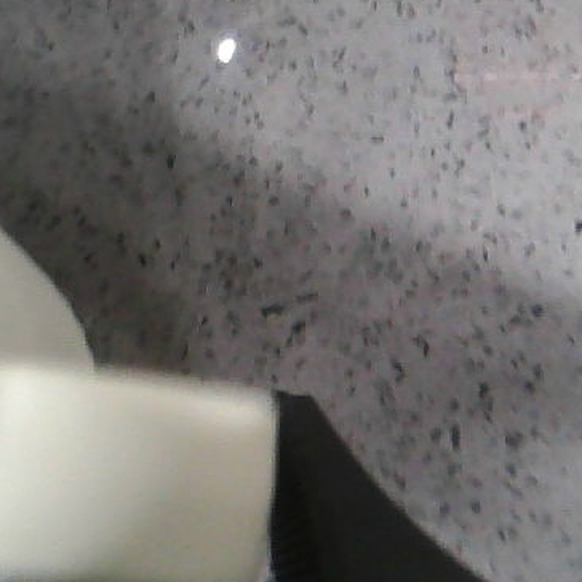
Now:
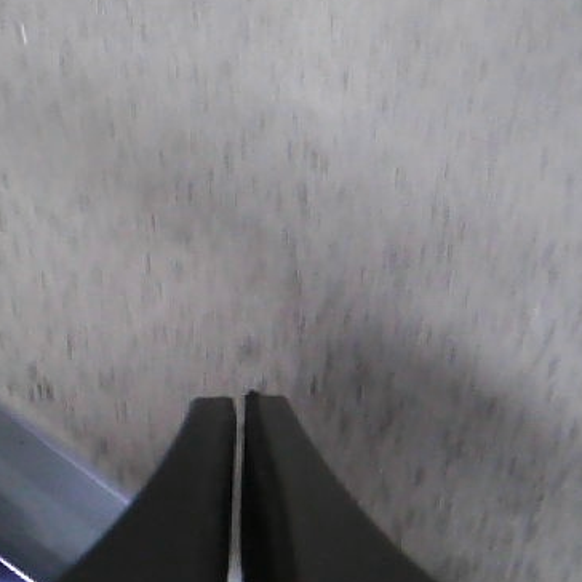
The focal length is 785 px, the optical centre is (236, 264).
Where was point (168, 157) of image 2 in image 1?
out of view
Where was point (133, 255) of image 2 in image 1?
out of view
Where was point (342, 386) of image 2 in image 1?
out of view
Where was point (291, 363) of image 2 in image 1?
out of view
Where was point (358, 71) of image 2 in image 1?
out of view
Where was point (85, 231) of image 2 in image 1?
out of view
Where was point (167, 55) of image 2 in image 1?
out of view
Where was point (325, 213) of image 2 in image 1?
out of view
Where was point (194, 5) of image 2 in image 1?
out of view
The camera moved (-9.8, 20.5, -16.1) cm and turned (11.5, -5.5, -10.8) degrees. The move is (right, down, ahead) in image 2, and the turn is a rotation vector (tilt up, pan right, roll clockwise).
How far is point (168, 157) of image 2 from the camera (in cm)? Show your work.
Same point in image 1: out of view, so can't triangulate
Estimated depth ≈ 25.8 cm
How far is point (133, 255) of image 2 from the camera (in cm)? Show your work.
Same point in image 1: out of view, so can't triangulate
Estimated depth ≈ 24.3 cm
